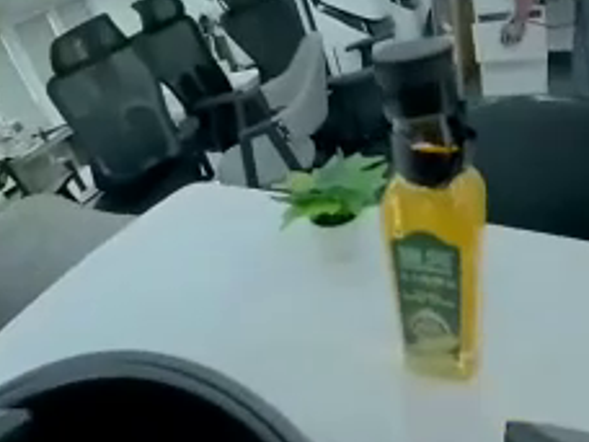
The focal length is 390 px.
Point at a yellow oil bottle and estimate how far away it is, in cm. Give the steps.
Location: (435, 210)
Edge pixels: (382, 211), (483, 206)
Size in the image = sqrt((483 - 382)^2 + (211 - 206)^2) = 101 px
Actual size ≈ 4.8 cm
Distance = focal length * actual size / size in the image = 390 * 4.8 / 101 = 18.5 cm
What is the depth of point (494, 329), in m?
0.27
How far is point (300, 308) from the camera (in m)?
0.35
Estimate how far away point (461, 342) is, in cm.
21.3
